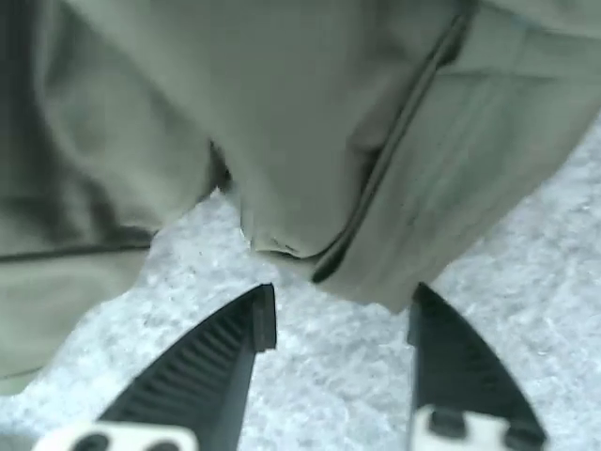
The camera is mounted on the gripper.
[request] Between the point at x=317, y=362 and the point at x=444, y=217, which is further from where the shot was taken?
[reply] point at x=317, y=362
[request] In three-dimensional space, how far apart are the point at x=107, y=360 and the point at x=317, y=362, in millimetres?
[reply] 91
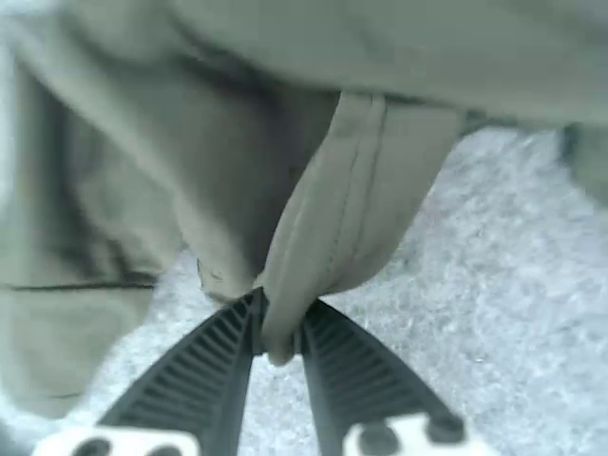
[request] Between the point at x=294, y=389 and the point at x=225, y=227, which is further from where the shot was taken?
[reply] point at x=294, y=389
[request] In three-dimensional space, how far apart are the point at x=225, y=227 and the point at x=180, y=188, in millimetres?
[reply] 23
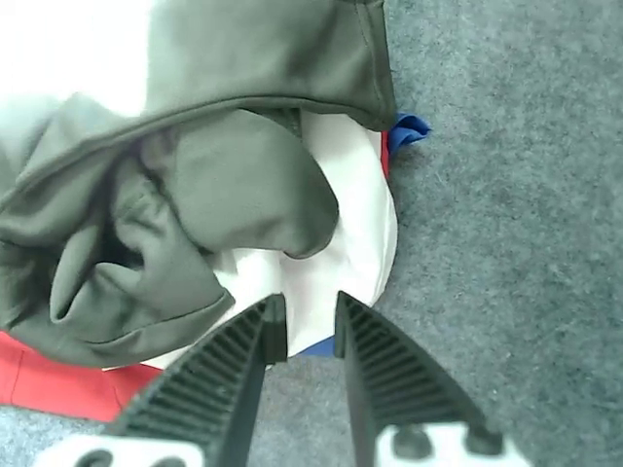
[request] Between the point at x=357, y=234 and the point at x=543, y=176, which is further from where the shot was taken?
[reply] point at x=543, y=176
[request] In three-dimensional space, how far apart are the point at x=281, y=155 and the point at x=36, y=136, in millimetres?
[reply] 88
